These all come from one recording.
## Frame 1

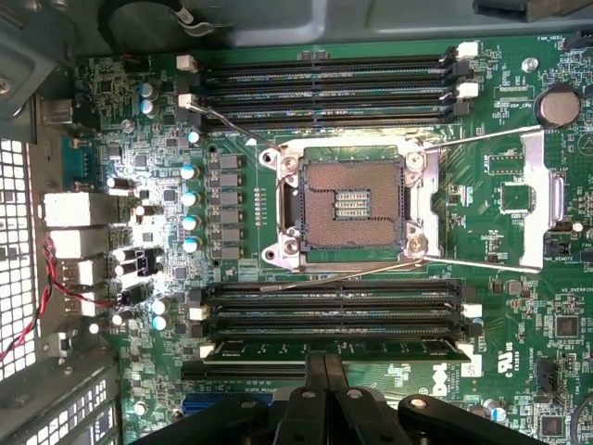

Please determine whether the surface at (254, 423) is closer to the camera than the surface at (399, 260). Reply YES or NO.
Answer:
YES.
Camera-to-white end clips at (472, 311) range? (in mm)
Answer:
194 millimeters.
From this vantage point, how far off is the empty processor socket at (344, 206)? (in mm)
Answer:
211 millimeters.
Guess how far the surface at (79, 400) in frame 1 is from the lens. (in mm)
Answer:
189 millimeters.
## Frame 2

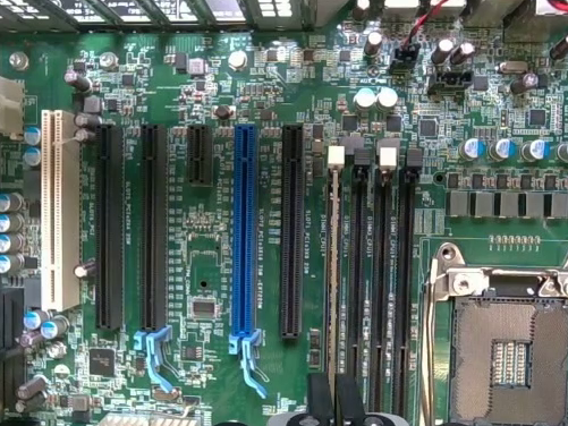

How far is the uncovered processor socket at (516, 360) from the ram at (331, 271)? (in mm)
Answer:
91 millimeters.
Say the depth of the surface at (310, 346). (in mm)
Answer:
199 millimeters.
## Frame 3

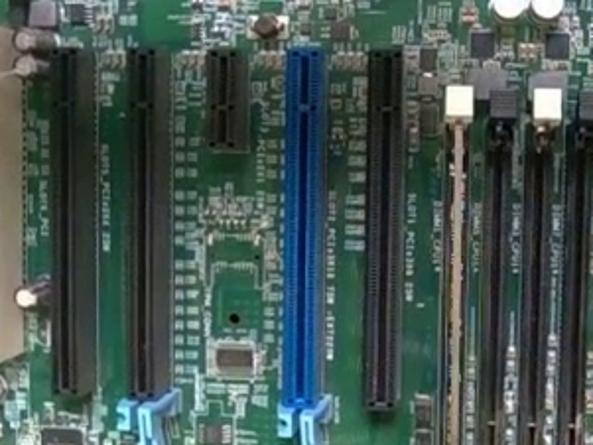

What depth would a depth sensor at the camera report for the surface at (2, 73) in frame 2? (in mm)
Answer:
209 millimeters.
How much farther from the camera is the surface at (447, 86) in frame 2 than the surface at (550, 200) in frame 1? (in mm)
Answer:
41 millimeters.
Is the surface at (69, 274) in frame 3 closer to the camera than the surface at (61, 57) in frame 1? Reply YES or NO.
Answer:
NO.
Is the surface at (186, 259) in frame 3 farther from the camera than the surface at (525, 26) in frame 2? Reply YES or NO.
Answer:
YES.
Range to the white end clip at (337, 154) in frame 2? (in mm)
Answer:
179 millimeters.
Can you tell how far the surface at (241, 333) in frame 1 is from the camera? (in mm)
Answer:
219 millimeters.
